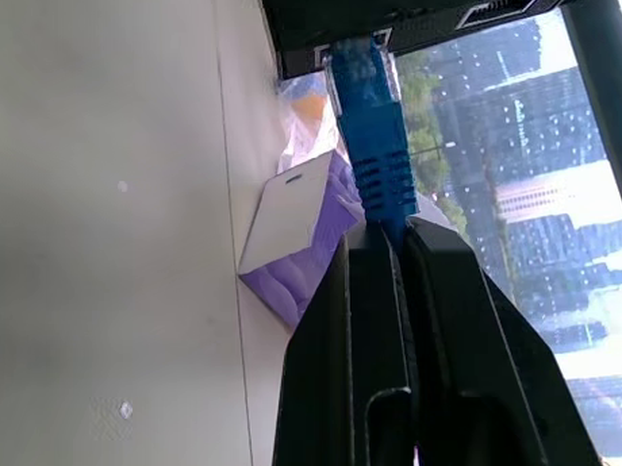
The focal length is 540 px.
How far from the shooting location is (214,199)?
31.2 cm

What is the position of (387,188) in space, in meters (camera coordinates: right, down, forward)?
(0.012, -0.007, 0.087)

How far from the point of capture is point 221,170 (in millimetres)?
330

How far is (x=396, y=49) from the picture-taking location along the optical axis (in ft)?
0.299

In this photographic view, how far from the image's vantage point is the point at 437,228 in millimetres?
85

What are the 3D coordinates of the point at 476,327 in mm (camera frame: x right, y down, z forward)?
(20, 11, 65)

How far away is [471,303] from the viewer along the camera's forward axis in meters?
0.068

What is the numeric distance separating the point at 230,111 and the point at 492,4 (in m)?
0.308

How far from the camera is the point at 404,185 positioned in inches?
3.43

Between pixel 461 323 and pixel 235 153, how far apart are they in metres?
0.312

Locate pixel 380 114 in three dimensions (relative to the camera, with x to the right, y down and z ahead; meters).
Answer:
(0.011, -0.019, 0.085)

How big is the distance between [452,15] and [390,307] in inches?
1.90

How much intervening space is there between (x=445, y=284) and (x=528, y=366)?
1.4 centimetres

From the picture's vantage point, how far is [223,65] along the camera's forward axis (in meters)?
0.387

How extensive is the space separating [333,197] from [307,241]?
1.62 inches

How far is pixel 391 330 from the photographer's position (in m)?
0.066

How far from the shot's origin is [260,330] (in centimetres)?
32.2
